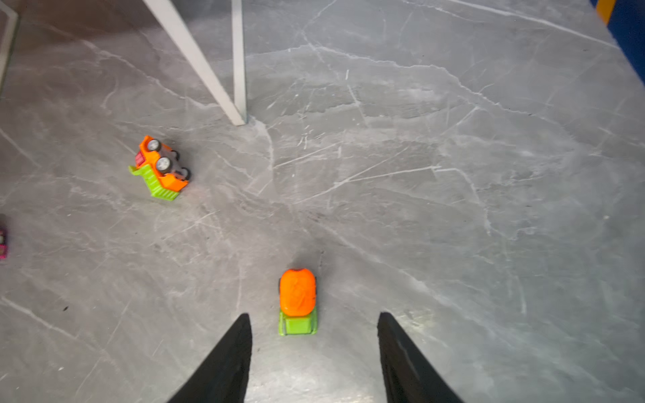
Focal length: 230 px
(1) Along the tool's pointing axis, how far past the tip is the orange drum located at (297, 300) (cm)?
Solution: 4.8 cm
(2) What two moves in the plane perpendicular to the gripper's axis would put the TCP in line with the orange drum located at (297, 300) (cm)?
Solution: Left by 1.0 cm, down by 4.4 cm
